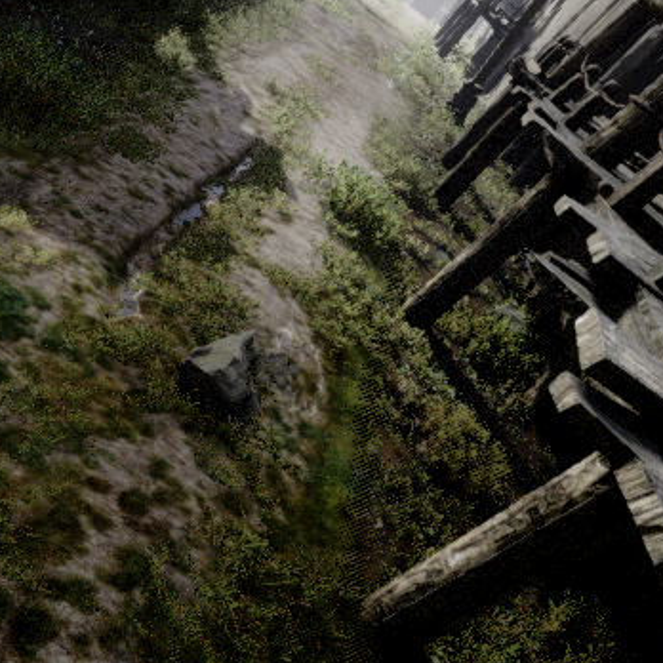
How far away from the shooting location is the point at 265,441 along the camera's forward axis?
4.95 meters

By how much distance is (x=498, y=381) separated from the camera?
8.32m

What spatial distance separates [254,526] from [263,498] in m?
0.22

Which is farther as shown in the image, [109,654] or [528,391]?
[528,391]

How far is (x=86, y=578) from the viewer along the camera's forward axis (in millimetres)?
3560

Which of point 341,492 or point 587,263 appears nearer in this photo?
point 341,492

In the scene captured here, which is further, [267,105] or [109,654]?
[267,105]

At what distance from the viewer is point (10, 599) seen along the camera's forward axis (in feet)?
10.7

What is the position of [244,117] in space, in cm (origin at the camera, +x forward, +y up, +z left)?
(935, 344, 140)

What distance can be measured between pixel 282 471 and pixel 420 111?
1369 centimetres

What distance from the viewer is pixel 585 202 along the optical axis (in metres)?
6.05

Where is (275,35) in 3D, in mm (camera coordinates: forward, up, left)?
(13150, 6745, 1290)

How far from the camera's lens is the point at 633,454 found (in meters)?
2.88

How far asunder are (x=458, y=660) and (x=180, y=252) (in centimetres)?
431

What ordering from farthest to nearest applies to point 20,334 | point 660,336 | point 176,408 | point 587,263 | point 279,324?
point 587,263 → point 279,324 → point 176,408 → point 20,334 → point 660,336

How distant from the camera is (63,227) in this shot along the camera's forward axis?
5.36m

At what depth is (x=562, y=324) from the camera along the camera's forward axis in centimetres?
492

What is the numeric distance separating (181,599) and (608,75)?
15.1 m

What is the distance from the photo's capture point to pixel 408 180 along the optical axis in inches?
461

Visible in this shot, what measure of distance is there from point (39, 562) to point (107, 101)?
19.3ft

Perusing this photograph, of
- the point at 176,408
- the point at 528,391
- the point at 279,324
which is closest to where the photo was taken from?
the point at 176,408

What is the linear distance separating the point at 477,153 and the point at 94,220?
26.2 ft

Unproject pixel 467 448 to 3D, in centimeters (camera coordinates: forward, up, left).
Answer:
(678, -121, -143)
